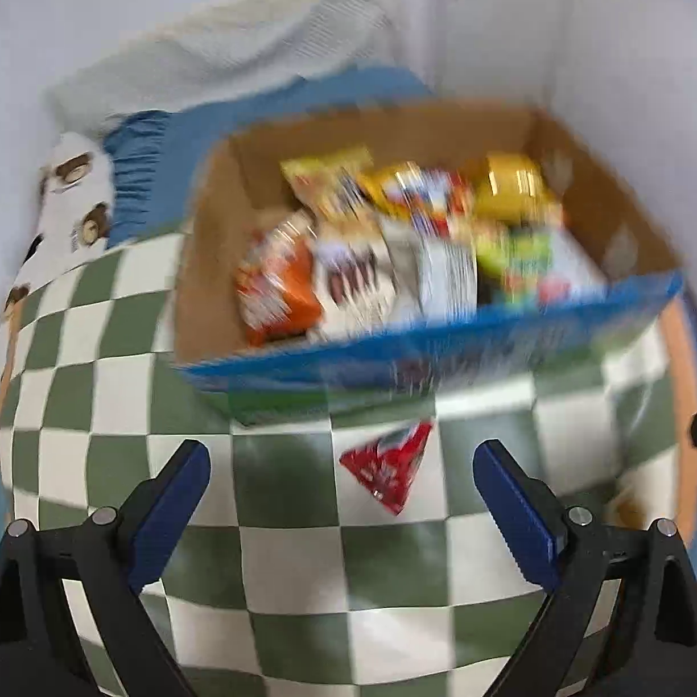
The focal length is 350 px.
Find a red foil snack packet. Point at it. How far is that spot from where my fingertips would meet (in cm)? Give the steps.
Where the fingertips would meet: pixel (336, 436), depth ~ 13.1 cm
Red foil snack packet: pixel (386, 464), depth ~ 22.6 cm
Ahead = object depth - fingertip depth = 22.6 - 13.1 = 9.5 cm
Right of the fingertips ~ 3.4 cm
Down from the fingertips ~ 4.6 cm
Straight-line distance = sqrt(ahead**2 + right**2 + down**2) = sqrt(9.5**2 + 3.4**2 + 4.6**2) = 11.1 cm
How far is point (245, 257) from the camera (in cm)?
29.5
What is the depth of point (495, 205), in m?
0.24
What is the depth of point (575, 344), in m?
0.20
